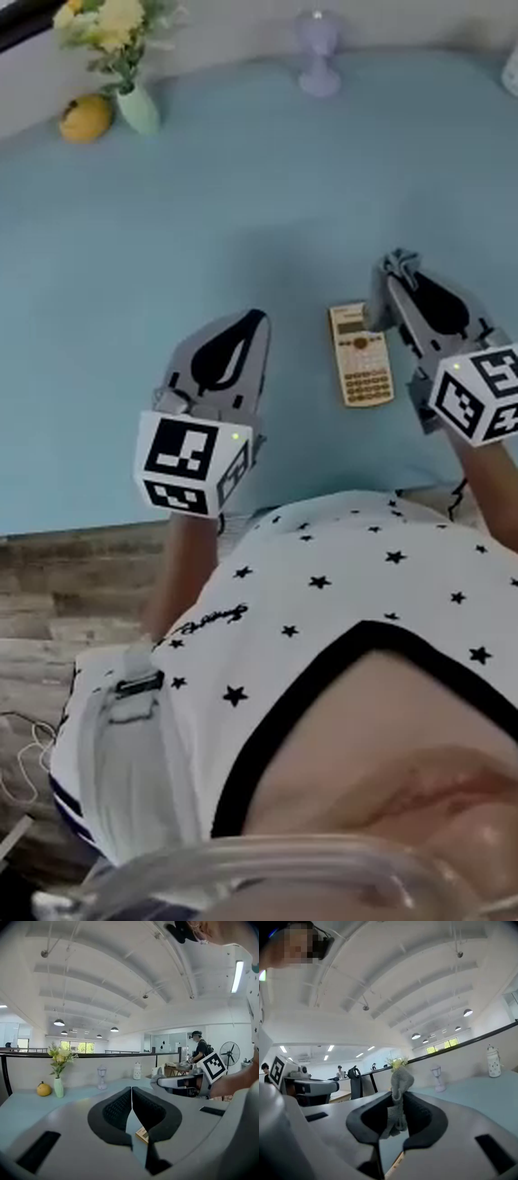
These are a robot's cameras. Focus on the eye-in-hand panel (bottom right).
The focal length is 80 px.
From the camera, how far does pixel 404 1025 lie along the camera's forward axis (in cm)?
470.7

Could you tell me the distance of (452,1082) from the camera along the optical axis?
412 millimetres

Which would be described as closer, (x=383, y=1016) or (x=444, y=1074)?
(x=444, y=1074)

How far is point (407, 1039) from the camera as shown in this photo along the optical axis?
5789 millimetres

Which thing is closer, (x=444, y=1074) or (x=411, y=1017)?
(x=444, y=1074)

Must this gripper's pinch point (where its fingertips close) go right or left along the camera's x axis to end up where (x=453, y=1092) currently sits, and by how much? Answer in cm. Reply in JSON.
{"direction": "right", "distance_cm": 35.5}

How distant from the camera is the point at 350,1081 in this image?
1.110 metres

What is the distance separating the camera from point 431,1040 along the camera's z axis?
5143mm

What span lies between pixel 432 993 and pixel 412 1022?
7.203 feet

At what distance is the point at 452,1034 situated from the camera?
4.178 metres

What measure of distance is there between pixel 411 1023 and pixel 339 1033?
4.186 metres

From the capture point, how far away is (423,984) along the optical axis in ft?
7.321

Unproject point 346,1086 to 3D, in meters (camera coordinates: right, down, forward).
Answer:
(-0.937, 0.759, 1.494)

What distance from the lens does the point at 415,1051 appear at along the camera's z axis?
5722 mm

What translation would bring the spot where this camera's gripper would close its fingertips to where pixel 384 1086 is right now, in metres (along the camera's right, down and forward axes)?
(-0.068, 0.372, 0.750)

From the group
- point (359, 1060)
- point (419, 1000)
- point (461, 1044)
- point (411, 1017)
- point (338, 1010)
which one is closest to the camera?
point (461, 1044)

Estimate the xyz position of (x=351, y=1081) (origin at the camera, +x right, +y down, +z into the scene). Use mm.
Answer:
(-583, 471, 1092)

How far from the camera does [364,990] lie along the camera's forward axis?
7.158 ft

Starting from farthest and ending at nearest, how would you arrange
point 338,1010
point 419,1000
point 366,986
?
point 419,1000 > point 338,1010 > point 366,986

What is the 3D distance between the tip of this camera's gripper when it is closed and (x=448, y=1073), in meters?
0.571

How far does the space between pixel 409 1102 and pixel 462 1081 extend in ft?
1.883

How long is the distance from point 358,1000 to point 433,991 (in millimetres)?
3281

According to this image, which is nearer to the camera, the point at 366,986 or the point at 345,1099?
the point at 345,1099

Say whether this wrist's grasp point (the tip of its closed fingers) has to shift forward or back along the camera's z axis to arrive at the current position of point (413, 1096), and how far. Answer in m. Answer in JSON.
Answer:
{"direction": "back", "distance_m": 0.025}

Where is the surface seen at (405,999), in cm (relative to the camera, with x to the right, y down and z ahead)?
(72.0, -232.7, 299.8)

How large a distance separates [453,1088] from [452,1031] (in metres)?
5.778

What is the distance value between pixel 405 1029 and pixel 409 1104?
5.450 m
